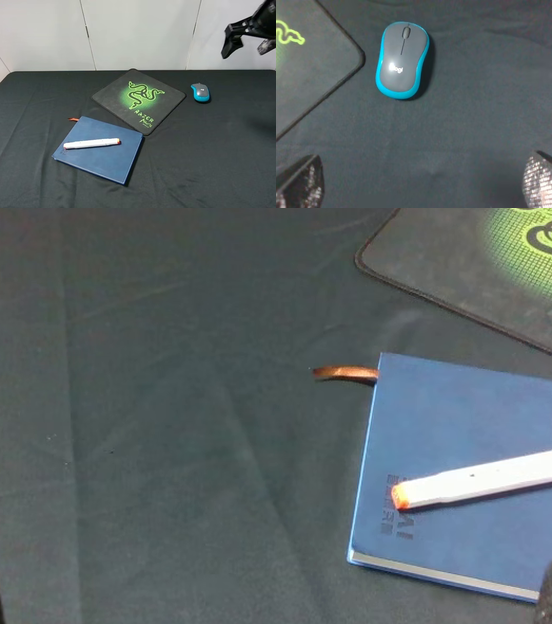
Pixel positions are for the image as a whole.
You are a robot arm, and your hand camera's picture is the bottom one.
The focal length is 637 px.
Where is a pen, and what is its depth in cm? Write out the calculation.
Location: (492, 478)
Edge pixels: (482, 464), (488, 495)
Size in the image = √((488 − 482)² + (495 − 464)²) = 32 px
Real size ≈ 1.8 cm
Depth = focal length × real size / size in the image = 637 × 1.8 / 32 = 35.8 cm
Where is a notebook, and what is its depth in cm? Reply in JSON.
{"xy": [471, 413], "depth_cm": 40.8}
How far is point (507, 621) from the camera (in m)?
0.10
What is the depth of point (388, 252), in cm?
50.8
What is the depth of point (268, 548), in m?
0.37
